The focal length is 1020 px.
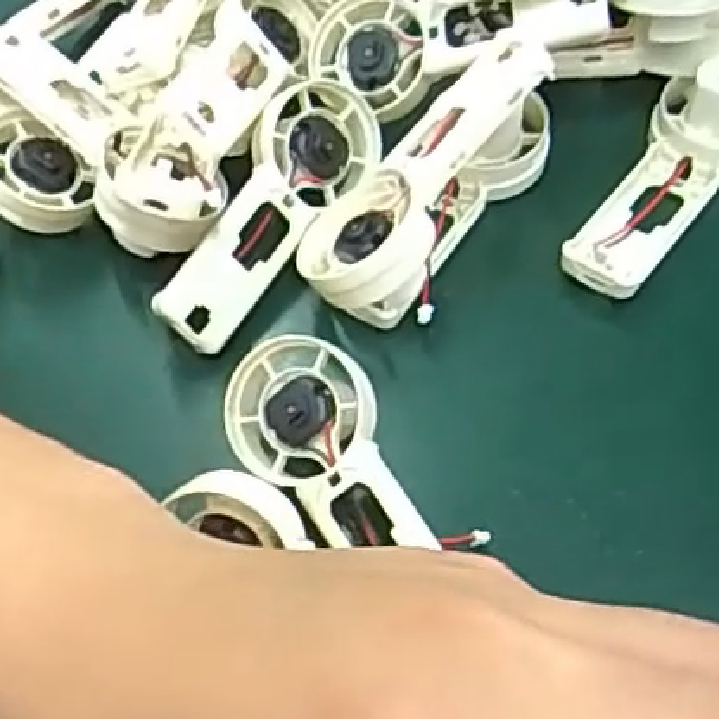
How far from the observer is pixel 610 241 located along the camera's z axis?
313 mm

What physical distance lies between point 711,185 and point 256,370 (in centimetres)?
15.4

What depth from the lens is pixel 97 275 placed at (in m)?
0.333

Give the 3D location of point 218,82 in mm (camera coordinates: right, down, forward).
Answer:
(-42, -82, 313)

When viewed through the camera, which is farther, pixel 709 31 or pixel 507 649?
pixel 709 31

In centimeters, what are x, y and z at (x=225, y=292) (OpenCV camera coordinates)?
(-4.0, -2.0, 30.6)

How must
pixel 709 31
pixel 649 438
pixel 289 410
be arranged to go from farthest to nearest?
1. pixel 709 31
2. pixel 649 438
3. pixel 289 410

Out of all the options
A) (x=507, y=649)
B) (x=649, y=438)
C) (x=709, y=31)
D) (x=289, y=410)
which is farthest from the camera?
(x=709, y=31)

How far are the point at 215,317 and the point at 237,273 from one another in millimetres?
15

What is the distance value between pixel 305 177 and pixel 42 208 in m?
0.082

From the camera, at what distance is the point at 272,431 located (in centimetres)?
27.8

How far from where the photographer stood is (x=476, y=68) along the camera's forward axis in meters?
0.316

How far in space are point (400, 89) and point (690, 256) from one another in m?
0.106

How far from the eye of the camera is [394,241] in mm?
287

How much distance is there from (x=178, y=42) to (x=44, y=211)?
6.7 cm

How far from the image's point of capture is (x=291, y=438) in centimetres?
27.3

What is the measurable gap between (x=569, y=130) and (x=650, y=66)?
0.032 meters

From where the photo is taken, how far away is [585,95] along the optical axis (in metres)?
0.359

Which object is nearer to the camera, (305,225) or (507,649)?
(507,649)

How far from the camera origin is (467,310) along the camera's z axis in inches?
12.67

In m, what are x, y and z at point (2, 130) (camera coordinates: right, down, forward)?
(-0.115, -0.073, 0.332)

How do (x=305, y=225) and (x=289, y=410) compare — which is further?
(x=305, y=225)

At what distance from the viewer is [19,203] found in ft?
1.043
